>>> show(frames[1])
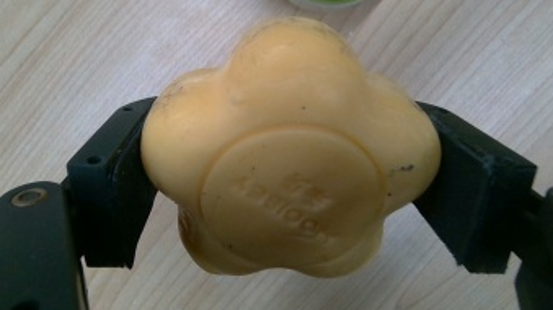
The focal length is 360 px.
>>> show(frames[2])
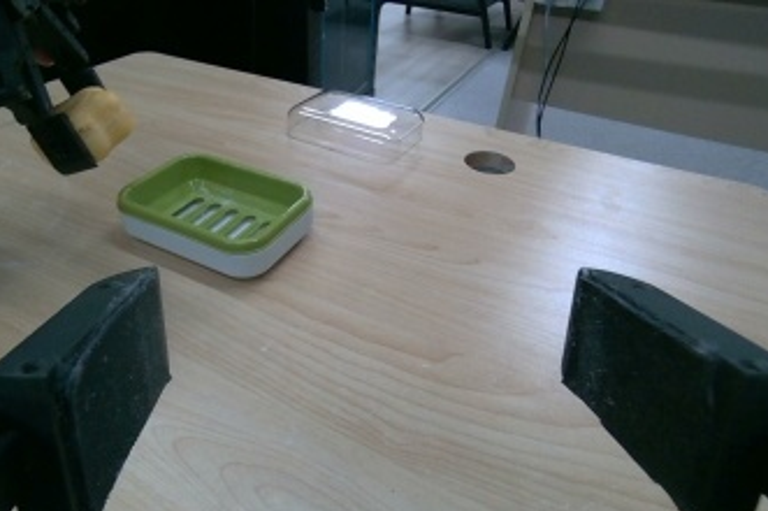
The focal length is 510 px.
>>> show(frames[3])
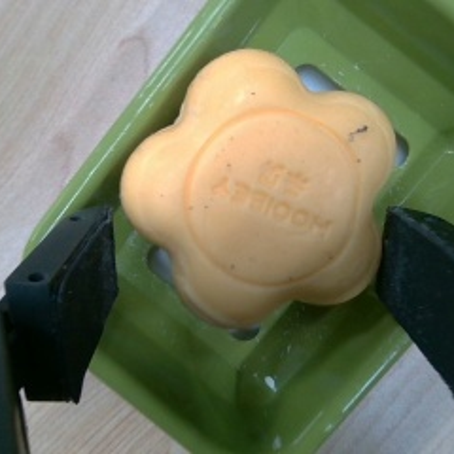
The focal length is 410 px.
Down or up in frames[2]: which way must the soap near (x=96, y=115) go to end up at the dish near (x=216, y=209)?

Down

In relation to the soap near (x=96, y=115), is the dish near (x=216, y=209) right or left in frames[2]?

Right

